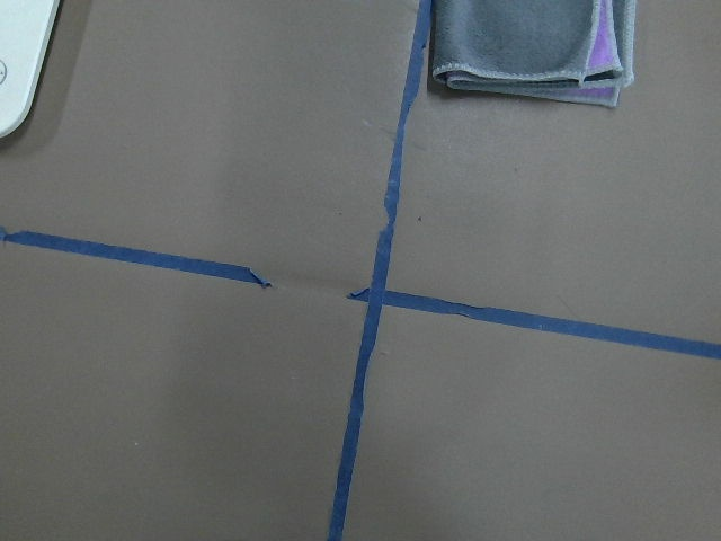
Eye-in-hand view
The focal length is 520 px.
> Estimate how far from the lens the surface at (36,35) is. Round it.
15 in.
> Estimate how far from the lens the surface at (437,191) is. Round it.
14 in.
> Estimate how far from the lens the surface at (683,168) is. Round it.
14 in.
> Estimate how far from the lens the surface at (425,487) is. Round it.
14 in.
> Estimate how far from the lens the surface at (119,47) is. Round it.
15 in.
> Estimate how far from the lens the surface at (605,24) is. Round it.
14 in.
